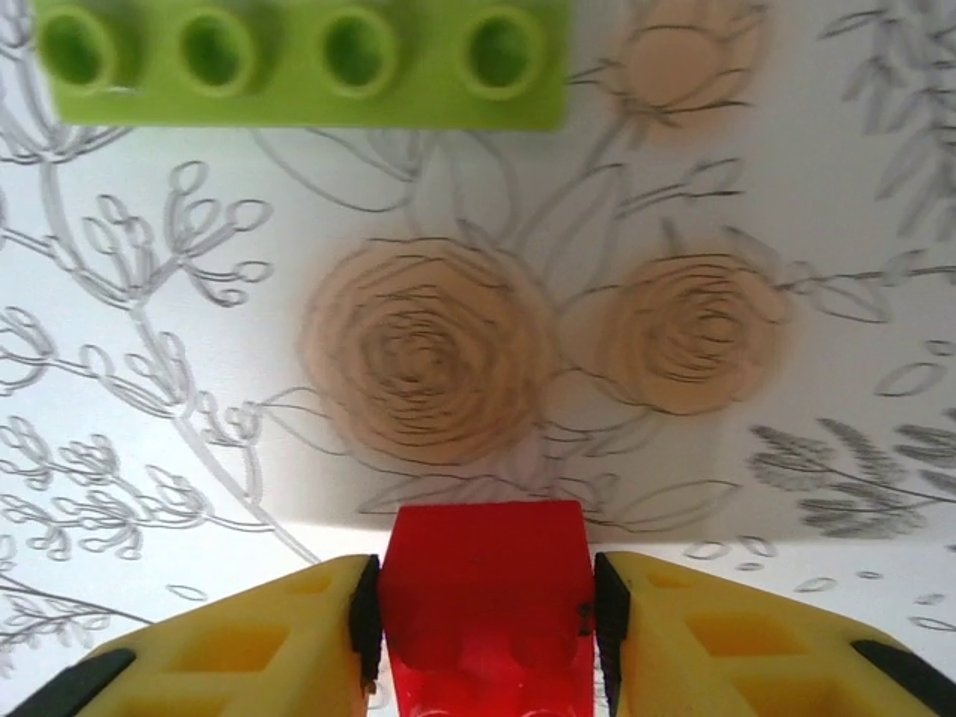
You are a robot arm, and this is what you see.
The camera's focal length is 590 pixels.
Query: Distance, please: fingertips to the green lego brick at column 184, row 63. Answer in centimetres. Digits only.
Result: 8.3
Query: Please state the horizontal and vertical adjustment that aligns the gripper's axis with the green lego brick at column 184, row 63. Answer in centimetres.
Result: 3.5 to the left and 7.4 up
